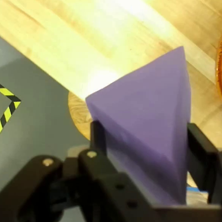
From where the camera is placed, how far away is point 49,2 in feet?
1.468

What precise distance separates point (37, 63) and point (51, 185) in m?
0.426

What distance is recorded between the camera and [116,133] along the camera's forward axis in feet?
0.504

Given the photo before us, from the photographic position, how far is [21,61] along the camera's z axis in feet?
5.290

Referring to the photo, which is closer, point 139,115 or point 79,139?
point 139,115

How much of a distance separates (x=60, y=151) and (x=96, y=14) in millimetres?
1522

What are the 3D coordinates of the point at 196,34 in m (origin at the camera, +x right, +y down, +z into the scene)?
(0.128, -0.115, 0.428)

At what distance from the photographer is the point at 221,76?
0.438 meters

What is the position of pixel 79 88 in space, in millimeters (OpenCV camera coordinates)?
(-57, -40, 507)

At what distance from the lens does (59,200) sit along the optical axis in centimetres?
11.4

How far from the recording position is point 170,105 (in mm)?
155

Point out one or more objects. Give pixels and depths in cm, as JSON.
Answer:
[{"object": "purple triangular block", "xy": [143, 98], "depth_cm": 15.9}]

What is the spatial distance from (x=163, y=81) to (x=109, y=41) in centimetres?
30.7

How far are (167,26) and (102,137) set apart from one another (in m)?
0.332

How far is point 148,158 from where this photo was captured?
0.476 ft

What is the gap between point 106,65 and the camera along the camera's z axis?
478mm

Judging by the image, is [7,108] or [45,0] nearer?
[45,0]

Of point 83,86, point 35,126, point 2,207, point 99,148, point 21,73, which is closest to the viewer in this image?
point 2,207
